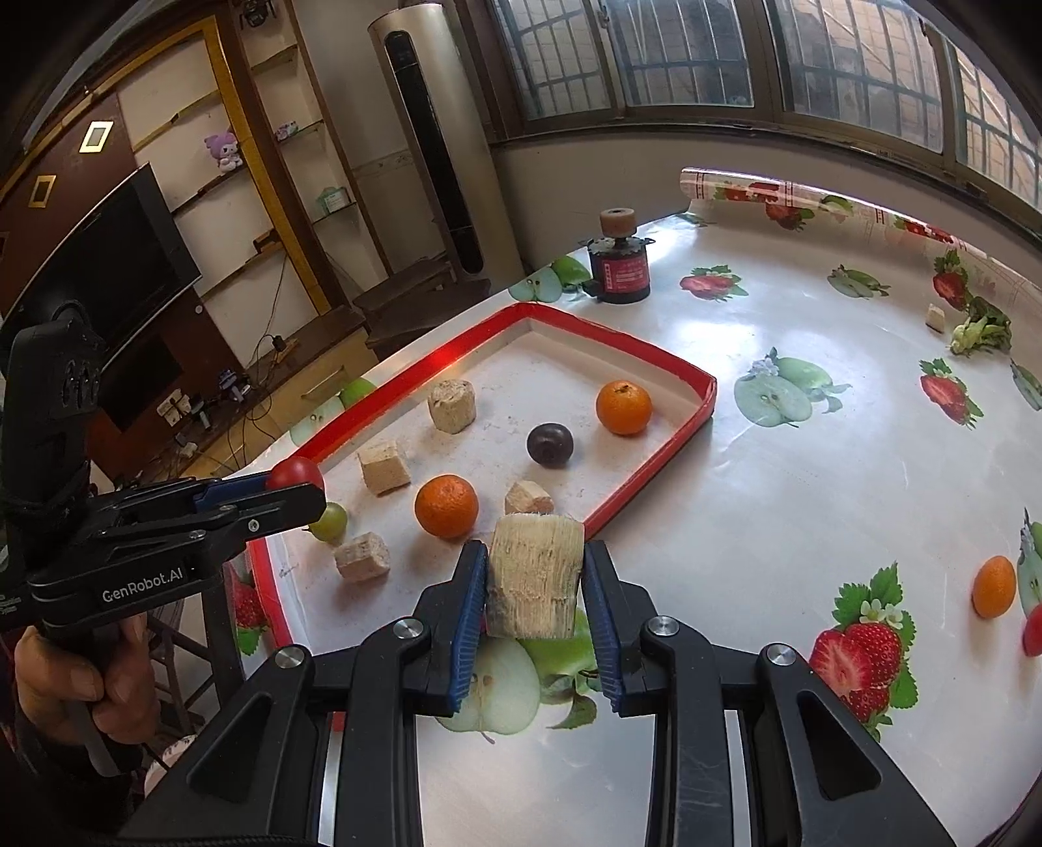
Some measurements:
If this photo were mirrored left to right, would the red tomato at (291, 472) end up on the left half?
no
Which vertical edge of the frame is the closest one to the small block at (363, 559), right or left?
left
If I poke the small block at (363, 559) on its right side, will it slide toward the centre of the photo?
no
